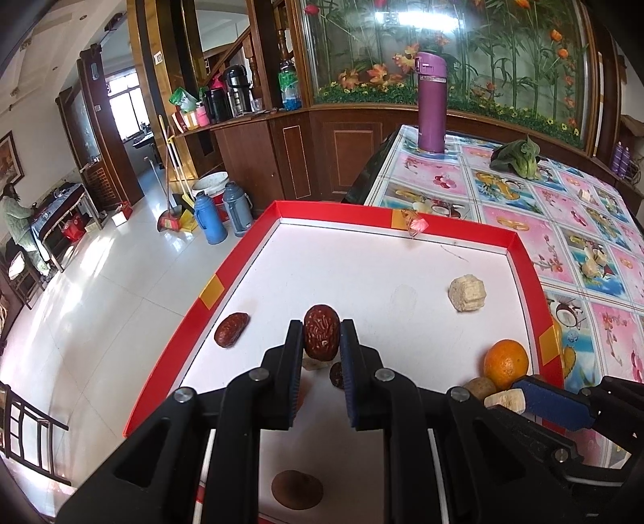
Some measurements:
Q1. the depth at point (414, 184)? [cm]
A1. Approximately 34 centimetres

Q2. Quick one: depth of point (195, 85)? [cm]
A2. Approximately 136 centimetres

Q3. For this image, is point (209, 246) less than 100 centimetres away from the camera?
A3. No

